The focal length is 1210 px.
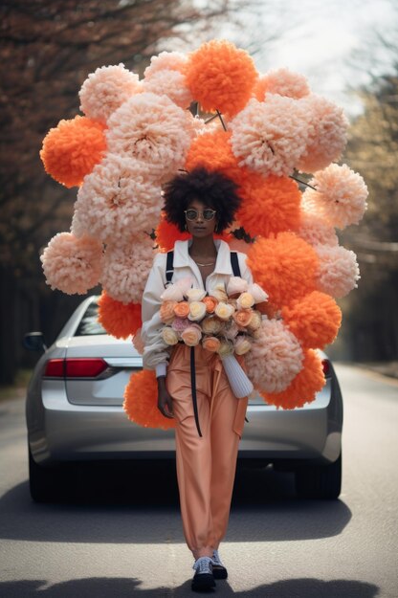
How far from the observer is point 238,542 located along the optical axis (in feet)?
23.9

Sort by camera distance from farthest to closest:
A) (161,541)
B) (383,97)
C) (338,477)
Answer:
(383,97) > (338,477) > (161,541)

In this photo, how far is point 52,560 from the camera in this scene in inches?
265

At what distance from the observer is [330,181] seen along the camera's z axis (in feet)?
20.8

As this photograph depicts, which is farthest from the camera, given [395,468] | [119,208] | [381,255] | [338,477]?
[381,255]

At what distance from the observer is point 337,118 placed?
20.1 ft

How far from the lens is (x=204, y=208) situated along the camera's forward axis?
19.6ft

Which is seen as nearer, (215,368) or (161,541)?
(215,368)

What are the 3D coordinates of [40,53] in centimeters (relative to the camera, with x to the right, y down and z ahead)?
(-285, -442, 2168)

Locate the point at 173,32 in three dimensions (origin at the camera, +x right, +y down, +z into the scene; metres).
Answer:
(-0.44, -4.62, 20.89)

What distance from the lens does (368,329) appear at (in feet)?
251

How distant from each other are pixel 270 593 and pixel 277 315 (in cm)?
137

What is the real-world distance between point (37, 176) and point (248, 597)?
69.3 ft

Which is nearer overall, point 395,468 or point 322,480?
point 322,480

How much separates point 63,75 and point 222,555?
55.3ft

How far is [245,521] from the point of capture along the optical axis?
7.97 metres

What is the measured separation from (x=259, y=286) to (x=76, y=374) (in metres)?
2.68

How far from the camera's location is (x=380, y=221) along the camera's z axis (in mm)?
41876

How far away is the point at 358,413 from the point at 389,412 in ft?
2.04

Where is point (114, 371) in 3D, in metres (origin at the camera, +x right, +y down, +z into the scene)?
(-0.58, 0.50, 8.27)

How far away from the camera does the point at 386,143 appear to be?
106 ft

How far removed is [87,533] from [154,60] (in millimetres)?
2971
